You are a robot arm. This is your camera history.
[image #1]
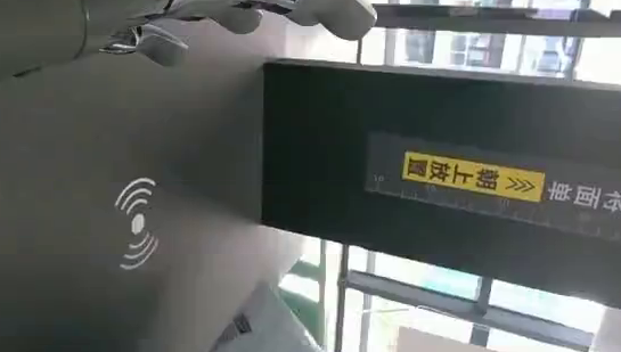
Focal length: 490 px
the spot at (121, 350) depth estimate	28 centimeters.
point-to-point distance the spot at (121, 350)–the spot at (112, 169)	11 centimeters.
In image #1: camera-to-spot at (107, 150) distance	24 centimeters.
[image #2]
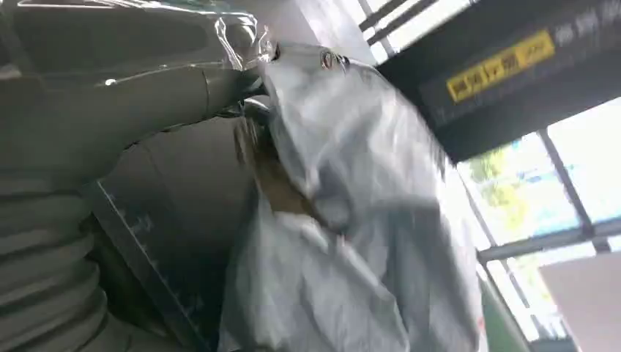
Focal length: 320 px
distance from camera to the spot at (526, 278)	221 centimeters.
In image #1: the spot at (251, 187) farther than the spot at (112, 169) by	15 centimeters.
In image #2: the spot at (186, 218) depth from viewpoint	17 centimeters.
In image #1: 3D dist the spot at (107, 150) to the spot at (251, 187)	17 centimeters.
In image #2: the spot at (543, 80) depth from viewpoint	28 centimeters.
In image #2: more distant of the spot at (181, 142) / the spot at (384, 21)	The spot at (384, 21).
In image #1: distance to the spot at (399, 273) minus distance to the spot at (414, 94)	224 centimeters.
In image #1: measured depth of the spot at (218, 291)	38 centimeters.
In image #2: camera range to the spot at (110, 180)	15 centimeters.
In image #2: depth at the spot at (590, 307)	174 centimeters.
